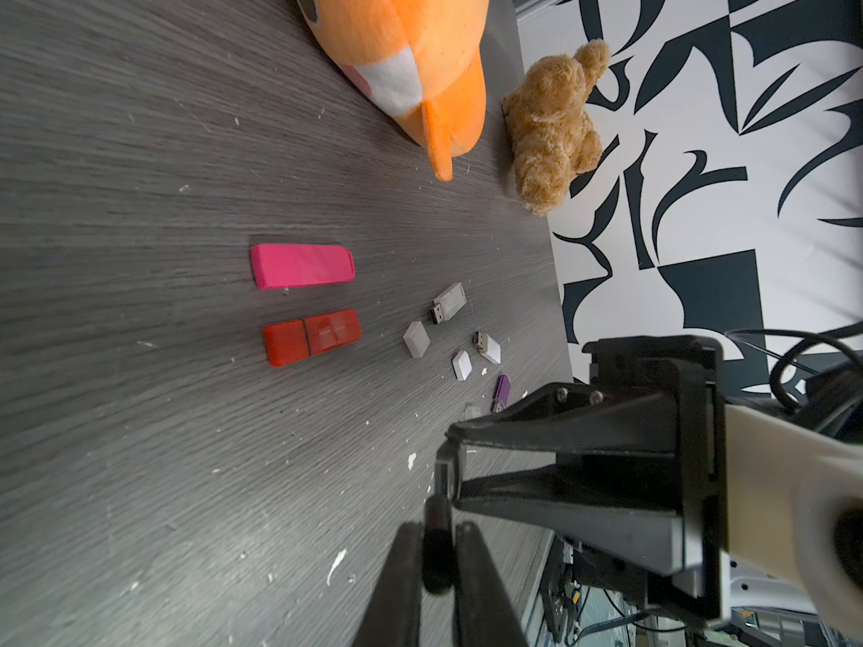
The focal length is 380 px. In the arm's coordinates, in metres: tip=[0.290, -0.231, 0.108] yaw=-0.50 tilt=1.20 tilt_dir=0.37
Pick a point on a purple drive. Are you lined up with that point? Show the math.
Purple drive: at (502, 382)
Where the gripper would land if it went straight down: (215, 521)
Gap right in the image: about 0.277 m
Gap up in the image: about 0.094 m
Image right, in the arm's axes = (cos(yaw), sin(yaw)) = (cos(-0.50), sin(-0.50)) = (0.878, -0.479)
Image up, in the arm's axes = (-sin(yaw), cos(yaw)) = (0.479, 0.878)
Move = gap right * image right + gap up * image up = 0.277 * (0.878, -0.479) + 0.094 * (0.479, 0.878) = (0.288, -0.050) m
Target = tip + move = (0.290, -0.231) + (0.288, -0.050) = (0.578, -0.281) m
Distance to move = sqrt(0.288^2 + (-0.050)^2) = 0.292 m
Lined up (within 0.02 m)? 0.292 >= 0.02, so no
